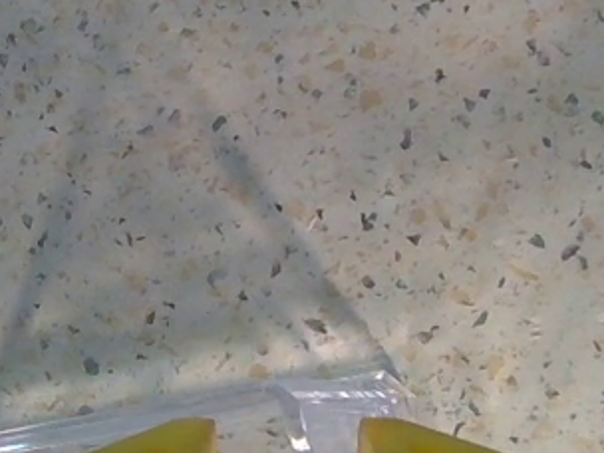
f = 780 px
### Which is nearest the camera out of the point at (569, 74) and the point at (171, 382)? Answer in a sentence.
Between the point at (569, 74) and the point at (171, 382), the one that comes first in depth is the point at (569, 74).

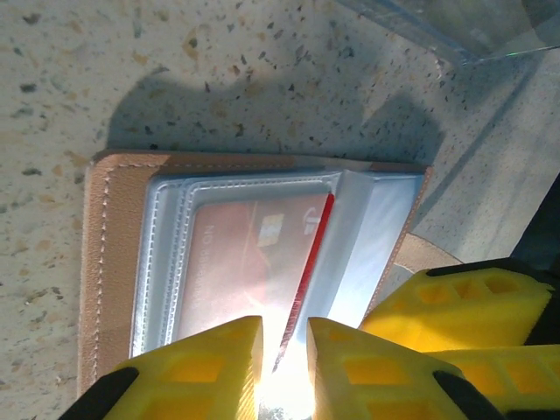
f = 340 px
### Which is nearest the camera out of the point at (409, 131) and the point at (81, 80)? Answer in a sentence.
Between the point at (409, 131) and the point at (81, 80), the one that comes first in depth is the point at (81, 80).

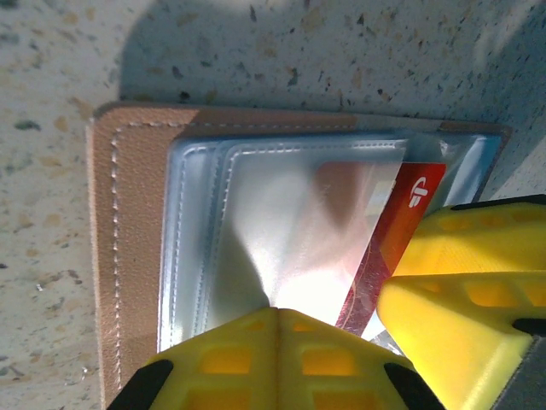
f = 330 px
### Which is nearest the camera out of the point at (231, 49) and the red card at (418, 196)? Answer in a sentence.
Between the point at (231, 49) and the red card at (418, 196), the one that comes first in depth is the point at (231, 49).

